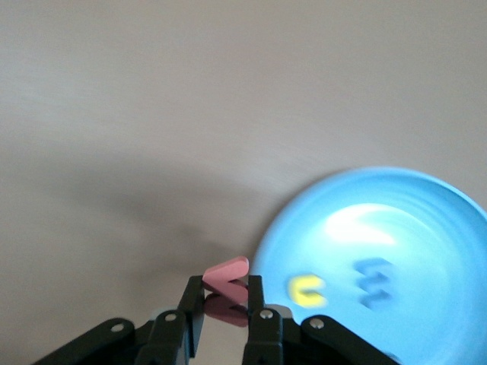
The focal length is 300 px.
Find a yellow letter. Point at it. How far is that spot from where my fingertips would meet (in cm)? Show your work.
Where the fingertips would meet: pixel (225, 290), depth ~ 16.4 cm
Yellow letter: pixel (306, 291), depth ~ 23.5 cm
Forward = object depth - fingertip depth = 23.5 - 16.4 = 7.1 cm
Right of the fingertips ~ 6.0 cm
Down from the fingertips ~ 2.7 cm
Total distance = sqrt(forward**2 + right**2 + down**2) = sqrt(7.1**2 + 6.0**2 + 2.7**2) = 9.7 cm
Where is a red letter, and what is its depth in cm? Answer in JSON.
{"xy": [225, 283], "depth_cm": 14.1}
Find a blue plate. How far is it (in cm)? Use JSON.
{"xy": [380, 228], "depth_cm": 23.7}
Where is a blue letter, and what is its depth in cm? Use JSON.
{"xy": [373, 275], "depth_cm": 23.4}
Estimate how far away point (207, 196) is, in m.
0.243
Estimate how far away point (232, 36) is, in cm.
24.4
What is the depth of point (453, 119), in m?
0.242
